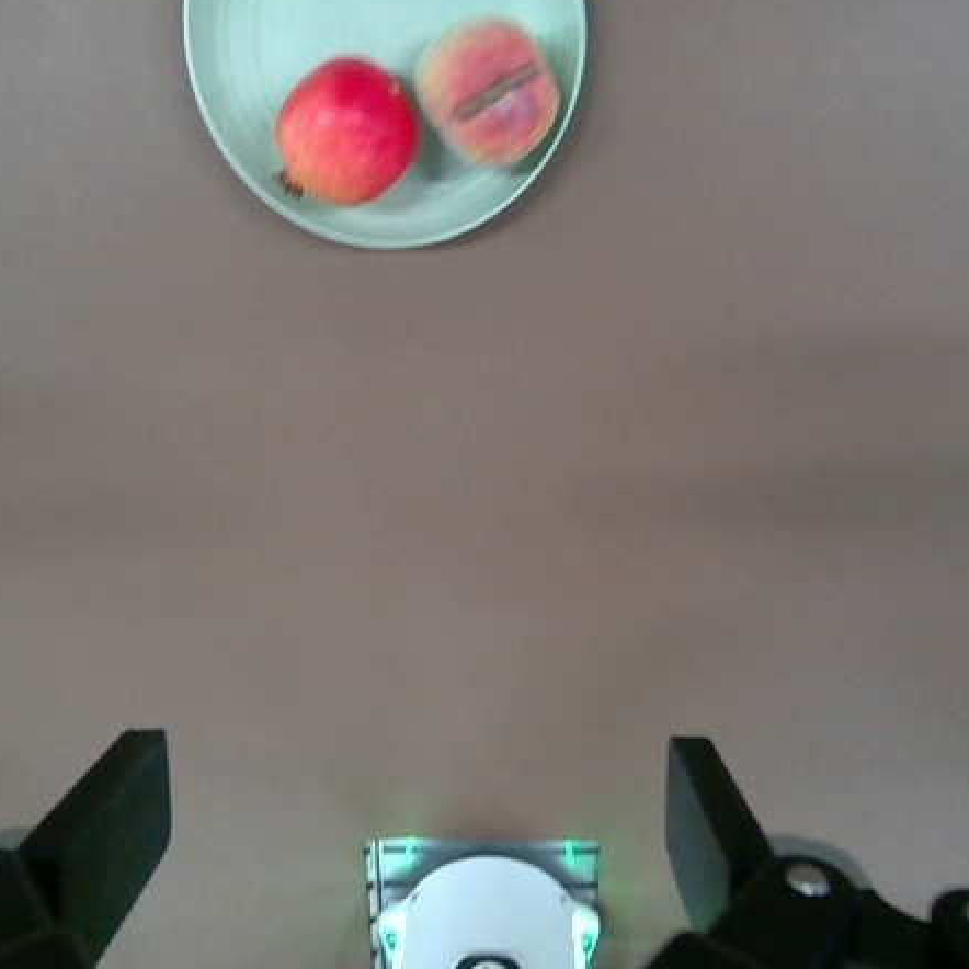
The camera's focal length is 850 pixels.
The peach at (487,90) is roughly 0.07 metres across.
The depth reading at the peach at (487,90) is 0.45 metres.
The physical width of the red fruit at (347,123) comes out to 0.08 metres.
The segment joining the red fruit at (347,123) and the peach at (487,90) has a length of 0.08 metres.
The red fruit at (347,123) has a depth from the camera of 0.45 metres.
